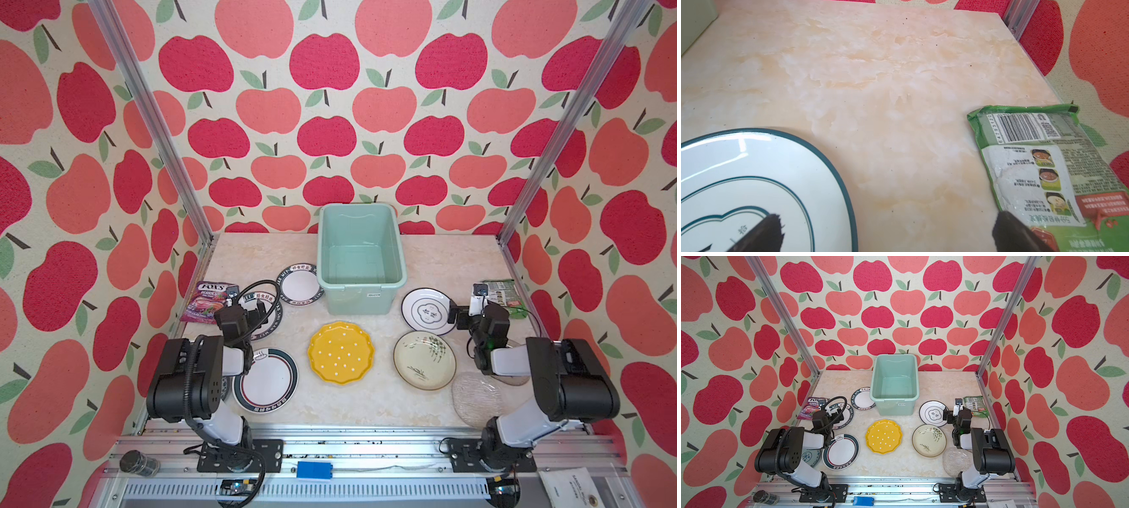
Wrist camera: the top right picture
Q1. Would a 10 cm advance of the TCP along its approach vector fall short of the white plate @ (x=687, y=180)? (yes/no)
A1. No.

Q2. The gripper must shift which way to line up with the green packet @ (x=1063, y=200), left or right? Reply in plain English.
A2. In this image, the green packet @ (x=1063, y=200) sits on the gripper's right.

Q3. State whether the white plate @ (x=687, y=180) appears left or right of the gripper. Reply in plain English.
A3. The white plate @ (x=687, y=180) lies to the gripper's left.

